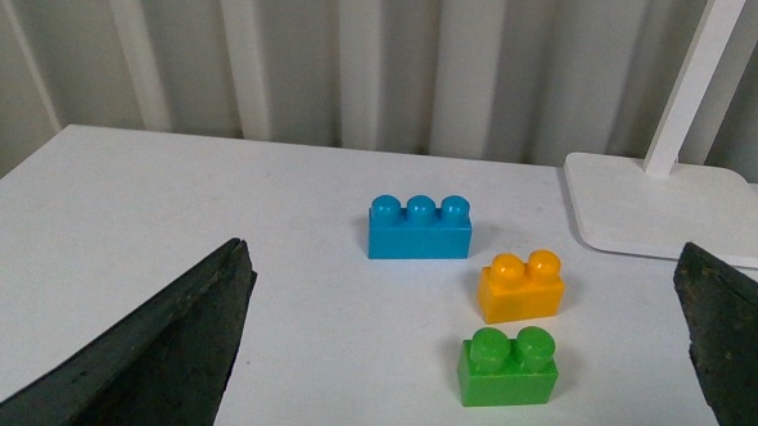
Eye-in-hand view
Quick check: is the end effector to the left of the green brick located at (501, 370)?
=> Yes
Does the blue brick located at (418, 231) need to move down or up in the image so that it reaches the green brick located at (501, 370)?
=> Down
